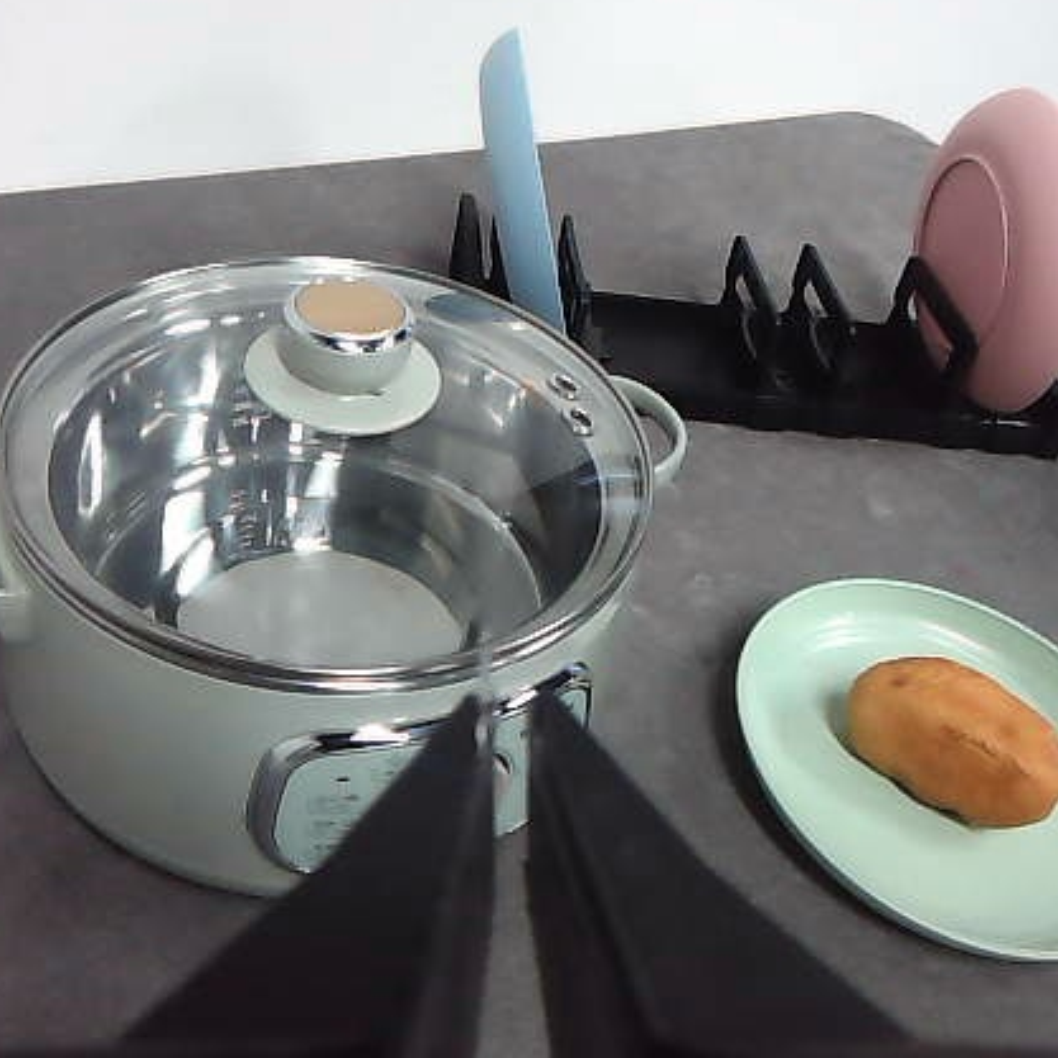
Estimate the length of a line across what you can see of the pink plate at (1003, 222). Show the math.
True span ≈ 19.1 cm
Edge pixels: (992, 96), (1014, 410)
Span in pixels = √((1014 − 992)² + (410 − 96)²) = 315 px
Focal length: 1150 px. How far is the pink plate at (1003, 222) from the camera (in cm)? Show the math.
Depth = focal length × true span / span in pixels = 1150 × 19.1 / 315 = 69.7 cm
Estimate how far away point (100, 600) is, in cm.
35.7
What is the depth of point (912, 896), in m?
0.486
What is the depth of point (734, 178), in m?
1.037
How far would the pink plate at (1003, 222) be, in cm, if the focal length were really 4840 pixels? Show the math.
Depth = focal length × true span / span in pixels = 4840 × 19.1 / 315 = 293.5 cm
